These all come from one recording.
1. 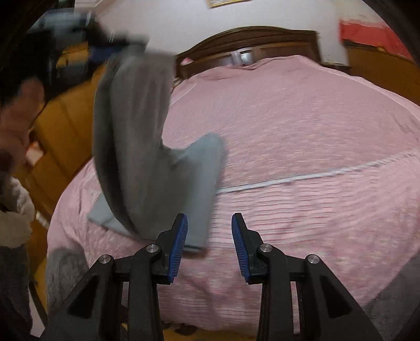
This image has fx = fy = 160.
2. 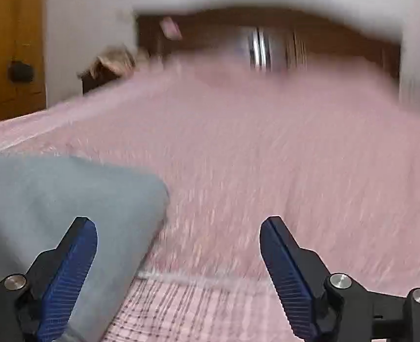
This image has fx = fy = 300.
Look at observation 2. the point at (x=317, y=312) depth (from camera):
8.2 cm
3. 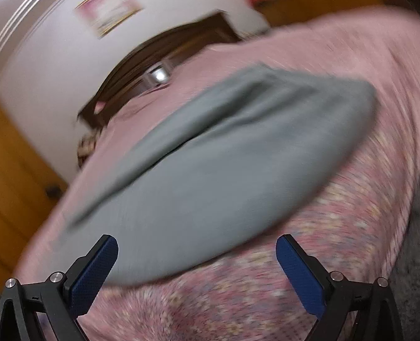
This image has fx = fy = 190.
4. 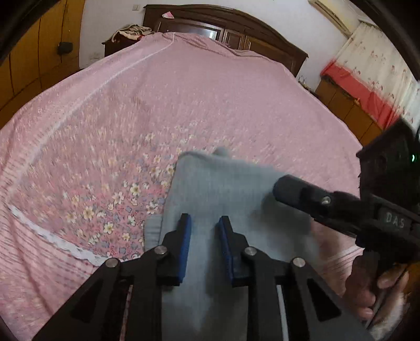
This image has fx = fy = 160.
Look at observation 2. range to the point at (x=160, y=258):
26.4 cm
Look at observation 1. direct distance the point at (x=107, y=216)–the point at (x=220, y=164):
26.8 cm
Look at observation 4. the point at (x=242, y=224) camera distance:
15.2 cm
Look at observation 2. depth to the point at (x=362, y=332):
7.1 cm
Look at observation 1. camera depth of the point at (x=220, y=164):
31.2 cm
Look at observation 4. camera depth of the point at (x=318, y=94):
184.5 cm
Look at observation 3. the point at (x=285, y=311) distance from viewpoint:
10.6 cm
